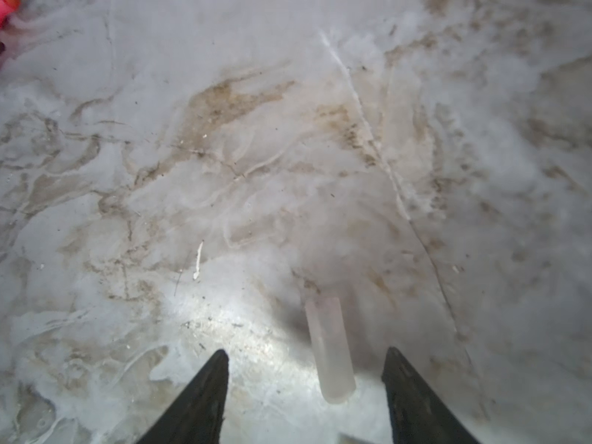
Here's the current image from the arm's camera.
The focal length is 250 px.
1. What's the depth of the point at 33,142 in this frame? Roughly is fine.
Around 16 cm
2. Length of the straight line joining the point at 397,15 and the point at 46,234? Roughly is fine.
Around 22 cm
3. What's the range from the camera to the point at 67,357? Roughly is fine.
Around 16 cm
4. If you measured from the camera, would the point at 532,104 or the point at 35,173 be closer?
The point at 532,104
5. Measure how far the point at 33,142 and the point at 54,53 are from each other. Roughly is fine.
Around 5 cm
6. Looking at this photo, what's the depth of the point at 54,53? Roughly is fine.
Around 15 cm
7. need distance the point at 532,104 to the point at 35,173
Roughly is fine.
Around 26 cm
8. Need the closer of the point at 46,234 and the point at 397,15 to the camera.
The point at 397,15
